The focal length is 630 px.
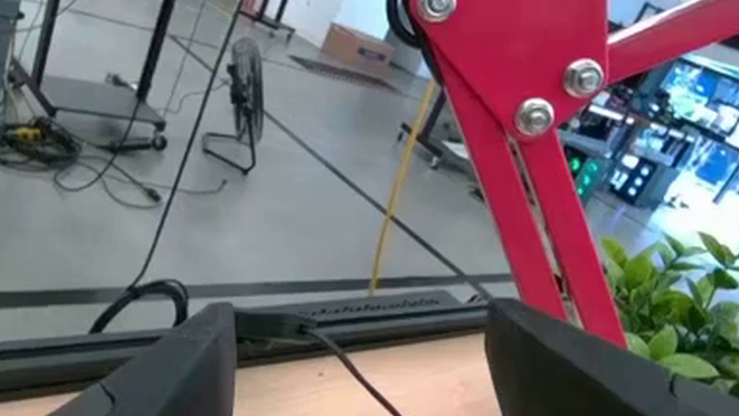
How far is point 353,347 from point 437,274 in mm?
2492

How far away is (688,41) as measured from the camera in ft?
0.533

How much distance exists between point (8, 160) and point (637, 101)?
4379mm

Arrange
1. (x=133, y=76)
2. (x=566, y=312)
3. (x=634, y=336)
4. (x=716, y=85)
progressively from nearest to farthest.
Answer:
(x=566, y=312), (x=634, y=336), (x=133, y=76), (x=716, y=85)

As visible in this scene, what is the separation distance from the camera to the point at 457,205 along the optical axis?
3944 mm

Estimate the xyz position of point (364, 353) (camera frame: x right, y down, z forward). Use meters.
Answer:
(-0.005, 0.097, 0.418)

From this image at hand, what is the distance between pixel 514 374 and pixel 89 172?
8.105 ft

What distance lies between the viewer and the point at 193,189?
255.4 centimetres

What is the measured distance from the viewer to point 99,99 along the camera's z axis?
8.959 ft

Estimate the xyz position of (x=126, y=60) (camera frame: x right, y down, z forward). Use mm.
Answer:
(-1364, -823, 3348)

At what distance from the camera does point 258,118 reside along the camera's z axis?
120.73 inches

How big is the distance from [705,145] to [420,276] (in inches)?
123.06

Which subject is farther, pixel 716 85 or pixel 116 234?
pixel 716 85

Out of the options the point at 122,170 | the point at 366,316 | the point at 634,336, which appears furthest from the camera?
the point at 122,170

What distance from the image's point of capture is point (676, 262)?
16.45 inches

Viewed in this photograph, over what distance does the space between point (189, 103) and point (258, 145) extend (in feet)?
1.600

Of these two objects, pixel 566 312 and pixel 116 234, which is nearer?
pixel 566 312

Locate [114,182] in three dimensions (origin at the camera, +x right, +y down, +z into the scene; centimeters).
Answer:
(-98.9, -10.0, 231.3)

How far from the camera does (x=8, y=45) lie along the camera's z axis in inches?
84.97

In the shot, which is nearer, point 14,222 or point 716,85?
point 14,222

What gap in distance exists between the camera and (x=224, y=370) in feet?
0.298

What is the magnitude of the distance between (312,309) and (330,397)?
63 millimetres

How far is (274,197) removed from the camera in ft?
9.298
